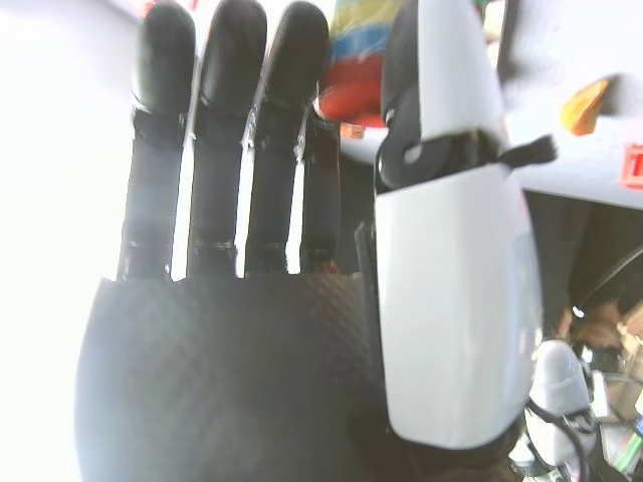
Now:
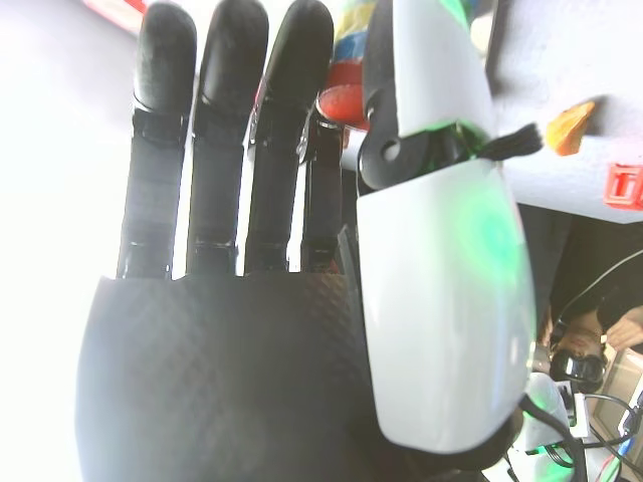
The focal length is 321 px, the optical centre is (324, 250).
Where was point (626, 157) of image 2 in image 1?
[641, 137]
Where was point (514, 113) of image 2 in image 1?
[529, 95]
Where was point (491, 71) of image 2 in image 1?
[505, 54]
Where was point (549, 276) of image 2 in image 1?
[566, 265]
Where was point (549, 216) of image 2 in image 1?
[565, 204]
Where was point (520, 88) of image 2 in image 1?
[534, 70]
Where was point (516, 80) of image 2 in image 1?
[530, 62]
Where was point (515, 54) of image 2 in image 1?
[528, 36]
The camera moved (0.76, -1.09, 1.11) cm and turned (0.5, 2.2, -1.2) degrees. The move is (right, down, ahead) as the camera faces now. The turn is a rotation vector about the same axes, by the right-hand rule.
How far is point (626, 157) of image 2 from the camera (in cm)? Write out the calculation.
In image 1: (641, 137)
Lens distortion: too large to triangulate
Depth ≈ 28.6 cm
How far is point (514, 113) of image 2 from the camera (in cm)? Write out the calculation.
In image 1: (529, 95)
Lens distortion: too large to triangulate
Depth ≈ 25.7 cm
